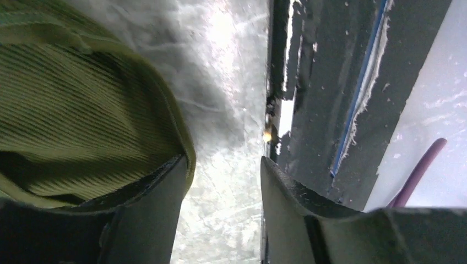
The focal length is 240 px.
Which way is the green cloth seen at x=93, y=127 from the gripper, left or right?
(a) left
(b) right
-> (a) left
